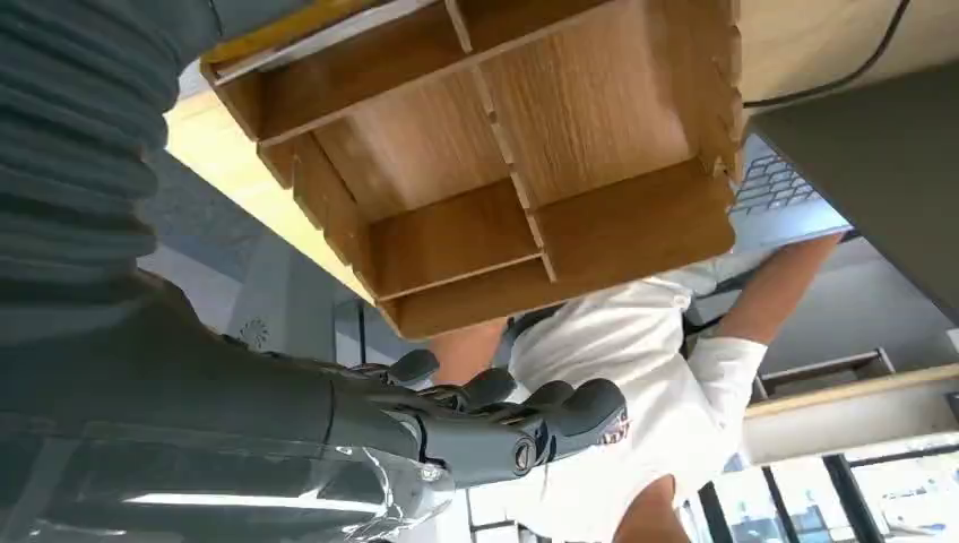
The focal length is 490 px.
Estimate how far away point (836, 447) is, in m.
2.401
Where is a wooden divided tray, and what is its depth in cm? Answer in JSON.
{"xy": [558, 204], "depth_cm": 29.6}
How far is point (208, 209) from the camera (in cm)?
168.3
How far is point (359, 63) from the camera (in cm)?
21.7
